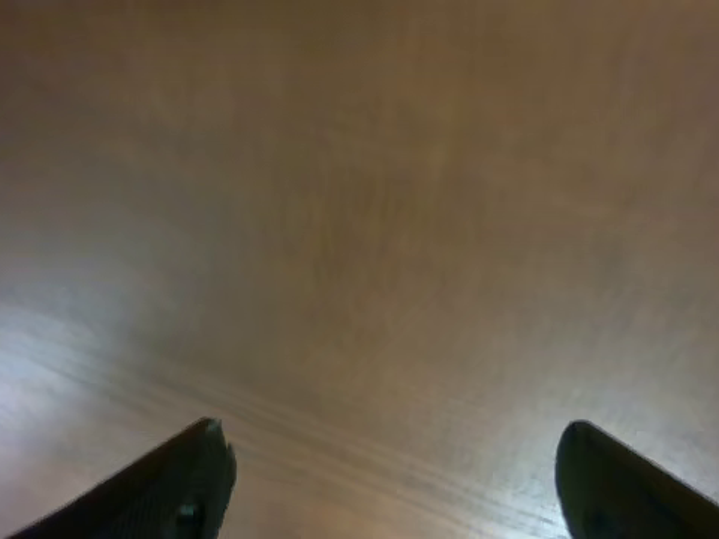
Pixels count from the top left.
The depth of the point at column 202, row 445 is 0.087 m.
The depth of the point at column 226, row 183 is 0.254 m.
The range from the camera to the point at column 214, row 391 is 0.275 m.
The distance between the lens and the point at column 262, row 285 is 0.258 m.
